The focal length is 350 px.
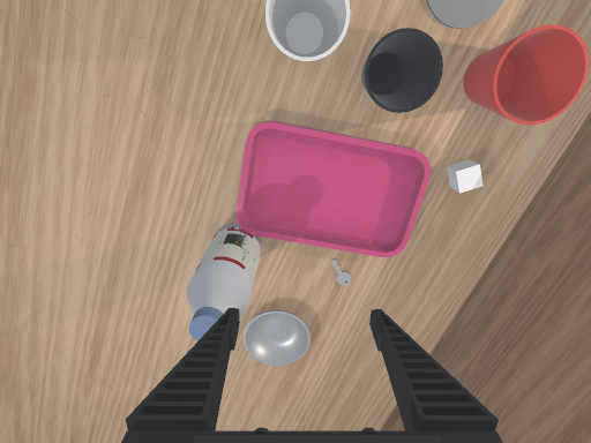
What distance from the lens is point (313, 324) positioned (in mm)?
516

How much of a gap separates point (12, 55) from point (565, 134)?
63.5 centimetres

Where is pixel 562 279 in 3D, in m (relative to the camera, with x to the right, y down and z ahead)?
(0.504, 0.110, 0.664)

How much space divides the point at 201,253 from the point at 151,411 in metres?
0.361

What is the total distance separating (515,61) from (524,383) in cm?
59.2

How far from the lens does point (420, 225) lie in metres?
0.459

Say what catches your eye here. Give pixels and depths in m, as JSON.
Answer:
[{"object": "bowl", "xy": [276, 337], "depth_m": 0.520}, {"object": "bottle", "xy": [223, 277], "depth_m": 0.341}, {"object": "key", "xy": [341, 273], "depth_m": 0.481}, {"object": "tray", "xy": [330, 189], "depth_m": 0.438}, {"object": "cup", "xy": [307, 27], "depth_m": 0.372}, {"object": "cube", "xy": [464, 175], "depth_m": 0.407}]

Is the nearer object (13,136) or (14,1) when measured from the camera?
(14,1)

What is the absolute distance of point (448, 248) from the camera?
1.545ft

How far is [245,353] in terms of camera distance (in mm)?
536

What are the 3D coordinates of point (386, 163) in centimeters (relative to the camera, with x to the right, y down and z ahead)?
(11.0, -7.1, 42.6)

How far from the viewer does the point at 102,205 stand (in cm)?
44.9

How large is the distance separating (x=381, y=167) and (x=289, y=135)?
11.8cm

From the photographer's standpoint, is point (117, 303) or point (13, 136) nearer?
point (13, 136)

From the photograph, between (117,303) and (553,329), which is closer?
(117,303)

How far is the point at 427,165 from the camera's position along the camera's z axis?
40.9 cm

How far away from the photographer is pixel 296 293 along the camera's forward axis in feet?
1.630

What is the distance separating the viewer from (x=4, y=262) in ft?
1.572
